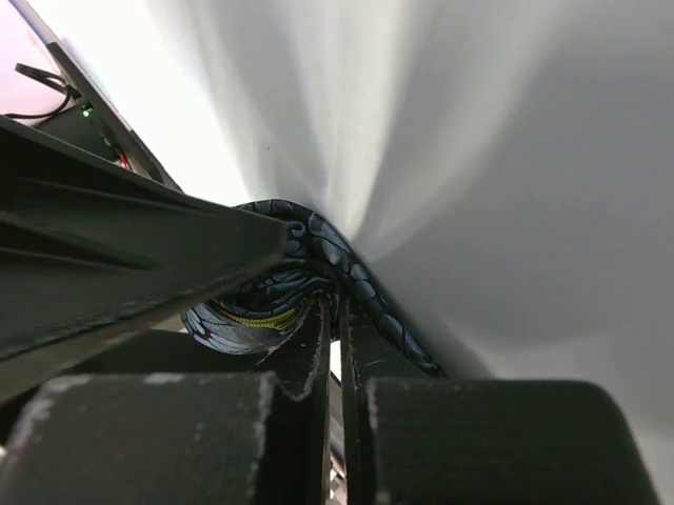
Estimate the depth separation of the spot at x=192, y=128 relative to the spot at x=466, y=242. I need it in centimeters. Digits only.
13.4
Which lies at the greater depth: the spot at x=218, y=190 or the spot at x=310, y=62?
spot at x=218, y=190
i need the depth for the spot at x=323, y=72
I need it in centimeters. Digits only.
9.9
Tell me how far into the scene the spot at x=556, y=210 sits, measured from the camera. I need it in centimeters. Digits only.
6.9
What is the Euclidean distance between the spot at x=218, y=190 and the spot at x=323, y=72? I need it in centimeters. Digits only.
17.1
